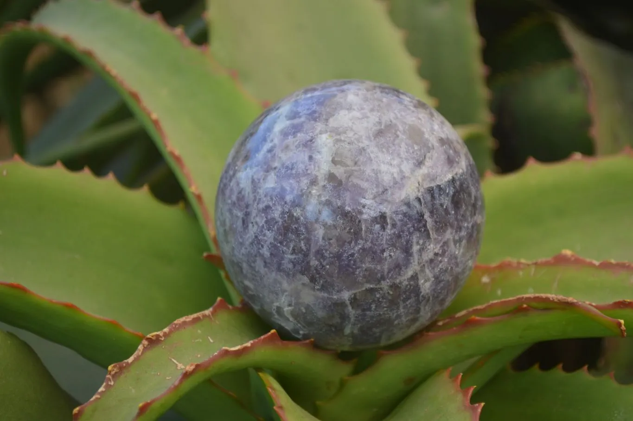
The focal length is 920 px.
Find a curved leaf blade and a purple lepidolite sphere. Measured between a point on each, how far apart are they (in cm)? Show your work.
Curved leaf blade: at (438, 401), depth ~ 22.2 cm
Purple lepidolite sphere: at (350, 214), depth ~ 21.4 cm
Gap in the image plane ~ 5.0 cm
Depth gap = 22.2 - 21.4 = 0.8 cm
Straight-line distance = sqrt(gap in the image plane**2 + depth gap**2) = sqrt(5.0**2 + 0.8**2) = 5.1 cm
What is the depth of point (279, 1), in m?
0.316
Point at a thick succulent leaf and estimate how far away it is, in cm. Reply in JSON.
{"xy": [525, 305], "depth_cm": 22.0}
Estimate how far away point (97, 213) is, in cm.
27.5
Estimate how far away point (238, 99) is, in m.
0.293
